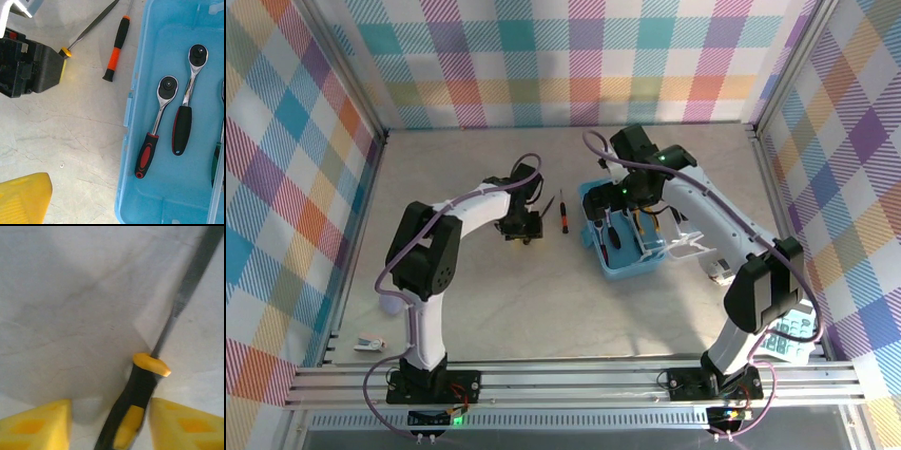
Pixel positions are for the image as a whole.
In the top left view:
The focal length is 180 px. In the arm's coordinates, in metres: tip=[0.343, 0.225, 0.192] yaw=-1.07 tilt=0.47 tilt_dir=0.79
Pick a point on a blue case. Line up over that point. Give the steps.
Blue case: pixel (131, 107)
Going straight down, the gripper lands at: (158, 137)
Gap right in the image ≈ -0.025 m
Gap up in the image ≈ 0.040 m
Image right, in the arm's axes = (cos(yaw), sin(yaw)) = (cos(-1.07), sin(-1.07)) = (0.480, -0.877)
Image up, in the arm's axes = (-sin(yaw), cos(yaw)) = (0.877, 0.480)
Move = gap right × image right + gap up × image up = -0.025 × (0.480, -0.877) + 0.040 × (0.877, 0.480) = (0.023, 0.041) m
New position = tip + move = (0.343, 0.225) + (0.023, 0.041) = (0.366, 0.266) m
Length of the move = √(0.023² + 0.041²) = 0.047 m
Already lined up (within 0.02 m)? 0.047 ≥ 0.02, so no
